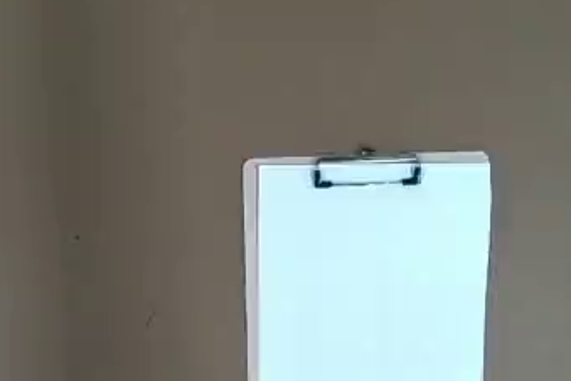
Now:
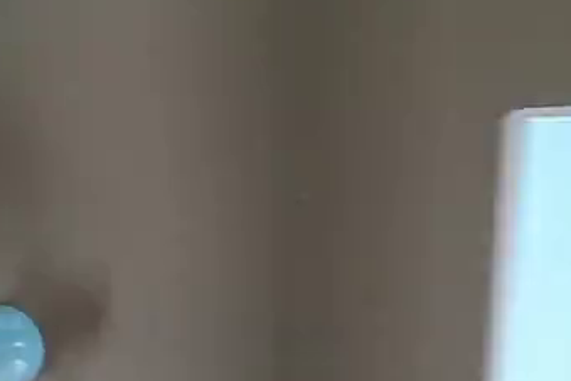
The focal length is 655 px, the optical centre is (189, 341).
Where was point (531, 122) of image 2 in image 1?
[261, 168]
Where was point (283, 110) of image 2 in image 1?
[58, 157]
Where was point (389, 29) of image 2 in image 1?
[144, 91]
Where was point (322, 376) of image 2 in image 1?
out of view
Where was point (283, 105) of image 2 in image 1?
[58, 153]
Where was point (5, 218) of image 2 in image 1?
out of view
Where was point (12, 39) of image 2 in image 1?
out of view
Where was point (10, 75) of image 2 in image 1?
out of view
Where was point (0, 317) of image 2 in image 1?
out of view
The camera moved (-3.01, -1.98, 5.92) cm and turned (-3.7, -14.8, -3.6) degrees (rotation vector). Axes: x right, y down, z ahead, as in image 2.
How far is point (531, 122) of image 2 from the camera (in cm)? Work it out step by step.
In image 1: (261, 168)
Lens distortion: small
Without the rotation = (261, 168) rotated by (3.7, 14.8, 3.6) degrees = (458, 119)
Disparity in x = 458 - 531 = -73 px
Pixels from centre = 458 - 189 = 269 px
Depth = (focal length × move right - pixels from centre × move ahead) / disparity = (655 × (-3.01) - 269 × 5.92) / (-73) = (-1971.55 - 1592.48) / (-73) = -3564.03 / (-73) = 48.8 cm
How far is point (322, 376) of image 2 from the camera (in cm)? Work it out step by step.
In image 1: out of view, so can't triangulate
Estimated depth ≈ 56.1 cm
